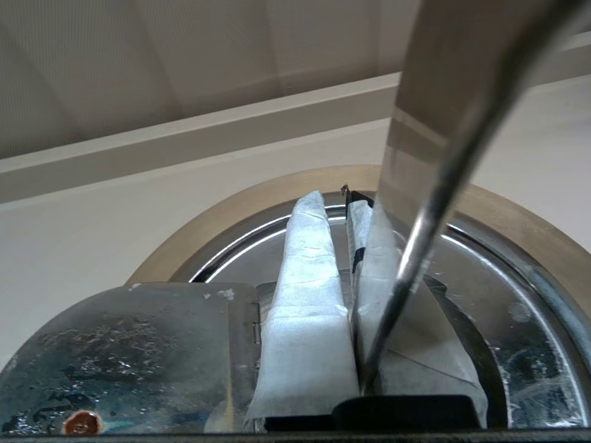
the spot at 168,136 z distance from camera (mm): 274
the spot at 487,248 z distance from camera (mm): 196
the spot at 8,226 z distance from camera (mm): 275
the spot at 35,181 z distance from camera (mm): 282
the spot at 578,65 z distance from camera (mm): 259
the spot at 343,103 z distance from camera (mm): 270
